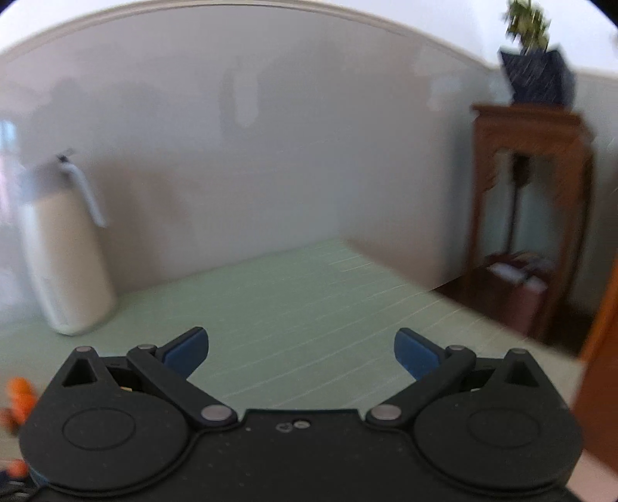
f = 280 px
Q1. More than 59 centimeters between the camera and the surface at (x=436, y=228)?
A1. Yes.

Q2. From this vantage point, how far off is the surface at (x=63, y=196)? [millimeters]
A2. About 283 millimeters.

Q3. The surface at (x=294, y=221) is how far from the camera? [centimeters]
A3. About 56.4 centimeters.

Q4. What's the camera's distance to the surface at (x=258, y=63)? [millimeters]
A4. About 435 millimeters.

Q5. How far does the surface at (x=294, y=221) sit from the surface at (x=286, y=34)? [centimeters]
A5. About 39.1 centimeters.

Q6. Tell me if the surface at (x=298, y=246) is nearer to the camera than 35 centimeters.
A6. No.

